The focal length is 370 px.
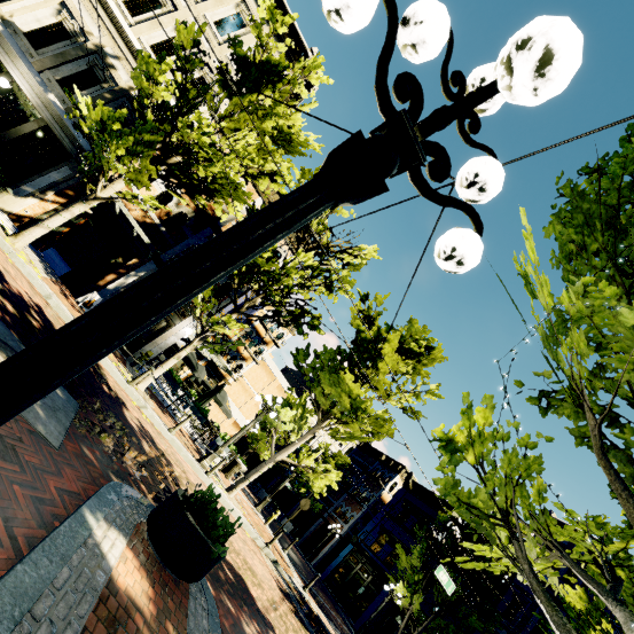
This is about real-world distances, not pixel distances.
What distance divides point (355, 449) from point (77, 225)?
3475 cm

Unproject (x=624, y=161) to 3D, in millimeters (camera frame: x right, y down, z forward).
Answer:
(3347, -1685, 4124)

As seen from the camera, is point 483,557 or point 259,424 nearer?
point 483,557

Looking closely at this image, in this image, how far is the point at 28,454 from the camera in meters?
3.51

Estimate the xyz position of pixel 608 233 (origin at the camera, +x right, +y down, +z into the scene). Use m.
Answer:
(2.80, -0.79, 3.62)

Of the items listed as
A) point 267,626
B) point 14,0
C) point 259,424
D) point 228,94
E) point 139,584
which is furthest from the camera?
point 259,424

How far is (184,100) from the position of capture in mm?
12342

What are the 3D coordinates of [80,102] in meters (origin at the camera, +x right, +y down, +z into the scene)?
(-6.64, -5.99, 10.47)

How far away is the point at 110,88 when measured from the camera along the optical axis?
14.2m

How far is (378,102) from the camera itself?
1.75 meters

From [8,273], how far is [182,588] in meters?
7.70

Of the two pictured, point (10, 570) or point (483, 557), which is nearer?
point (10, 570)

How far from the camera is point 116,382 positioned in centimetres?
1032

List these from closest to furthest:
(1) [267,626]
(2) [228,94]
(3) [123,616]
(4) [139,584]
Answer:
(3) [123,616] → (4) [139,584] → (1) [267,626] → (2) [228,94]

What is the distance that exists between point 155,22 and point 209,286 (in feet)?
60.5

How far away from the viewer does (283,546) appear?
21014mm

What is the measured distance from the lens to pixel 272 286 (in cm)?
1318

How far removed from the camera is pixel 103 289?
1435cm

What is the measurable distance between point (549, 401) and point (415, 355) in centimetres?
1208

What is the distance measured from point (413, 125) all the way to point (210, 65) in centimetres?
1755

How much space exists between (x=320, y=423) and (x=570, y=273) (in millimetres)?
11793

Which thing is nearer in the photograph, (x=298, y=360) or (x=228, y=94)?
(x=228, y=94)

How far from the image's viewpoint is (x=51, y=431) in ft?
14.0
